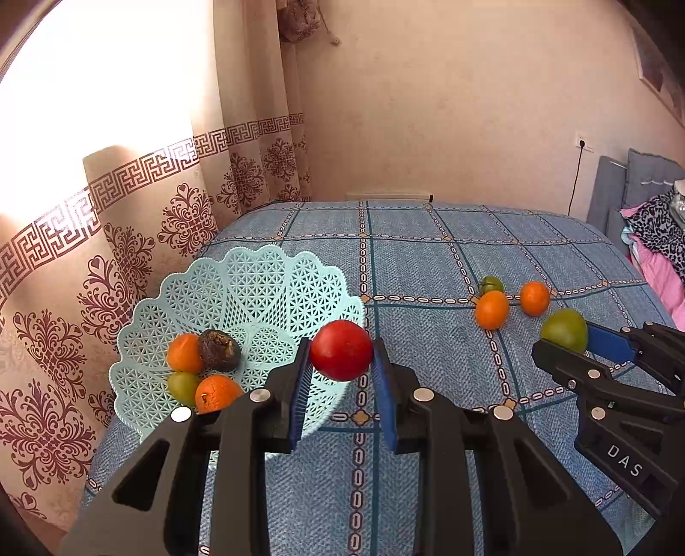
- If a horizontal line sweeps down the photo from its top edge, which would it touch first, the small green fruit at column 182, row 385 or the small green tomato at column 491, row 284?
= the small green tomato
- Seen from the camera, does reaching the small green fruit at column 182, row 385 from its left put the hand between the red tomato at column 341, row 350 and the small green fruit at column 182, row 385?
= no
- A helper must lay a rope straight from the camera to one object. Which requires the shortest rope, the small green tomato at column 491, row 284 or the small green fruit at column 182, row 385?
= the small green fruit
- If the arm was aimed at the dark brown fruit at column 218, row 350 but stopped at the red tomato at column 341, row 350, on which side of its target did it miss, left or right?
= right
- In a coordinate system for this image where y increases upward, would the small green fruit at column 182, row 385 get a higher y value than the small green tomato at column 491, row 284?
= no
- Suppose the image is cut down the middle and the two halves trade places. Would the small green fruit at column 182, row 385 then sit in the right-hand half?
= yes
